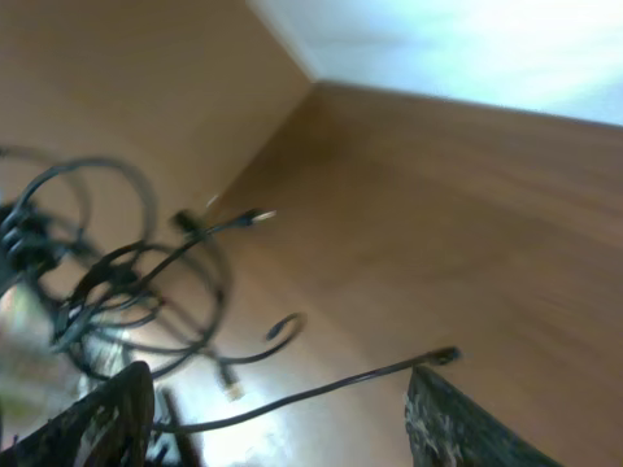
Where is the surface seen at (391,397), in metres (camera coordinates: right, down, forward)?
(0.097, 0.202, 0.525)

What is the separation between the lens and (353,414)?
54.1 centimetres

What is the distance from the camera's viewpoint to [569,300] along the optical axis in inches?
18.36

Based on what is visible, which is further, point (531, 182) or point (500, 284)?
point (531, 182)

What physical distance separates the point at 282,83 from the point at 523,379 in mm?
868

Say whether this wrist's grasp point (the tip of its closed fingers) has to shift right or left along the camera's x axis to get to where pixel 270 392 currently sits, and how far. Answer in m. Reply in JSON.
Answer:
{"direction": "left", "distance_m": 0.057}

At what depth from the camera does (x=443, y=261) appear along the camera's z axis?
23.01 inches

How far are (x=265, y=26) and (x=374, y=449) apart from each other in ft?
3.013

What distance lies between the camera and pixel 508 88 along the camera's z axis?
0.602 meters

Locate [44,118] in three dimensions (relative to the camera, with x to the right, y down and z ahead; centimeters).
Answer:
(-53.8, -23.2, 81.0)

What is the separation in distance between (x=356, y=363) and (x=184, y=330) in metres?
0.432

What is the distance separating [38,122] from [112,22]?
251mm

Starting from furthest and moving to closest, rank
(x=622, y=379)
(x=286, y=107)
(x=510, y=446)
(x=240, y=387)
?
1. (x=286, y=107)
2. (x=240, y=387)
3. (x=622, y=379)
4. (x=510, y=446)

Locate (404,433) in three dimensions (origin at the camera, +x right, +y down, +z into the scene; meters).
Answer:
(0.106, 0.231, 0.492)

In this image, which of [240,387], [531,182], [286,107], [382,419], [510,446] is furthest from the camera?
[286,107]

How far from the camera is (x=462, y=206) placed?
2.016 ft

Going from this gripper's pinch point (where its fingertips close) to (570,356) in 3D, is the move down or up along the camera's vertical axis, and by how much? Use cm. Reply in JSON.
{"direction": "down", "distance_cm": 8.8}

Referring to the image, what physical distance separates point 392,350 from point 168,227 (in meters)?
0.682

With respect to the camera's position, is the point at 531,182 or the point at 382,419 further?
the point at 531,182

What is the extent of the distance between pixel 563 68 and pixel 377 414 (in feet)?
1.535

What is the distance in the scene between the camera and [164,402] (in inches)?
30.53

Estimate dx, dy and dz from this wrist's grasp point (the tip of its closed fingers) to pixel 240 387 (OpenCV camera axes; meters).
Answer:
(-0.110, 0.217, 0.589)

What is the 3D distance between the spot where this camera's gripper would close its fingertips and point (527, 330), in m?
0.456

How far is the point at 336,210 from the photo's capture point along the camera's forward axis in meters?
0.775

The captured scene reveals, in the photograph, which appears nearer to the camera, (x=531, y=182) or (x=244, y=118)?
(x=531, y=182)

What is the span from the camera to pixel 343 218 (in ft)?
2.474

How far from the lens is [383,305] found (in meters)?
0.604
